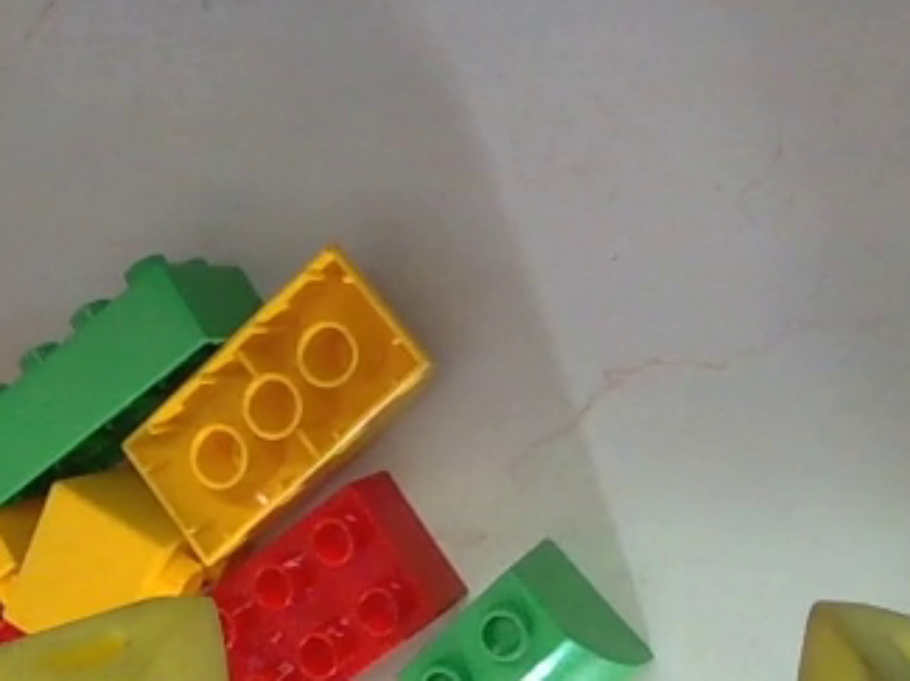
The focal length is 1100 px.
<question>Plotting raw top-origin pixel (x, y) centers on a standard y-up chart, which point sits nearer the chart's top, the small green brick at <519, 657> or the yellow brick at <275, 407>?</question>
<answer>The small green brick</answer>
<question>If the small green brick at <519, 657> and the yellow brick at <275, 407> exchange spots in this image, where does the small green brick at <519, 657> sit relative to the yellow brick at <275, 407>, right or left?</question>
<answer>Left</answer>
